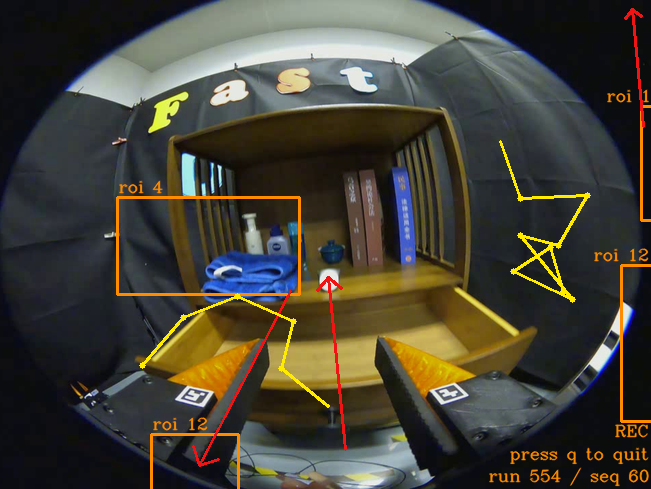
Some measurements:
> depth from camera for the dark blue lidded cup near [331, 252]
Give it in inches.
23.1
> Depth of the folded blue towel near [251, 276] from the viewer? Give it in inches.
15.6
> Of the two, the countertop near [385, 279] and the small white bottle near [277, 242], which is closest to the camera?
countertop
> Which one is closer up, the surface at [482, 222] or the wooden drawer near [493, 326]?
wooden drawer near [493, 326]
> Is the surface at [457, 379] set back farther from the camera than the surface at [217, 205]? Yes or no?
No.
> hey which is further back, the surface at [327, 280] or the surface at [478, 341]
surface at [327, 280]
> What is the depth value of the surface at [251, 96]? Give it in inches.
37.6
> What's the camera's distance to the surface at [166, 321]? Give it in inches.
40.9
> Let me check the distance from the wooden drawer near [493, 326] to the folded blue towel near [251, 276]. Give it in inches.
16.7
